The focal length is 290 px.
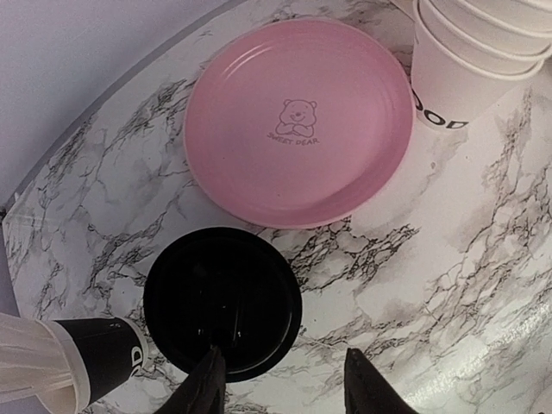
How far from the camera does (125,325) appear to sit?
0.245 meters

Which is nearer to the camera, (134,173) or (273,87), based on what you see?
(273,87)

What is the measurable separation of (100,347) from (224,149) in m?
0.207

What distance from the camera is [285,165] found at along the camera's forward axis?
243mm

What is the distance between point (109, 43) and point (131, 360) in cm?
36.3

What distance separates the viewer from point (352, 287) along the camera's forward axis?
223 mm

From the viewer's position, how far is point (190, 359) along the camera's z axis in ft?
0.483

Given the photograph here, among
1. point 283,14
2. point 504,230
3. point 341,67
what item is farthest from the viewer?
point 283,14

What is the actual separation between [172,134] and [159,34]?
16.2cm

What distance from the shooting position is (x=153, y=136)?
288 mm

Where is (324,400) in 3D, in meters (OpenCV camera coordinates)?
(0.037, 0.161, 0.213)

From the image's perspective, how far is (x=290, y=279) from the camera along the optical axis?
0.518 ft

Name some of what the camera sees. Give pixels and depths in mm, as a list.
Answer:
- pink plate (298, 122): 246 mm

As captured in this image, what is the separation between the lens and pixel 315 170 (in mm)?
237

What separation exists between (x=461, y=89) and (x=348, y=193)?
0.116 m

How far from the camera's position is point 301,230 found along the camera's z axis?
0.238 meters

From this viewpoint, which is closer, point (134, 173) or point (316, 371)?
point (316, 371)

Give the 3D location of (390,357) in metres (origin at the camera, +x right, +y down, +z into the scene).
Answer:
(0.089, 0.118, 0.207)
